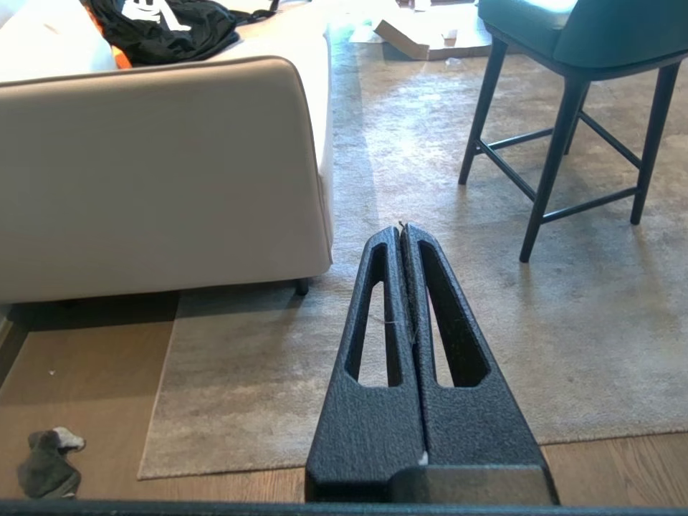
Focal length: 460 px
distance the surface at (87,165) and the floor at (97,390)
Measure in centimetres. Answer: 57
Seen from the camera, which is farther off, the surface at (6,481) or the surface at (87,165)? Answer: surface at (6,481)
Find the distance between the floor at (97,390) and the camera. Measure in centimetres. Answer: 113
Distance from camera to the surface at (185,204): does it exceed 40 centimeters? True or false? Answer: true
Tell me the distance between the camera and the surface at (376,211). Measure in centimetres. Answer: 144
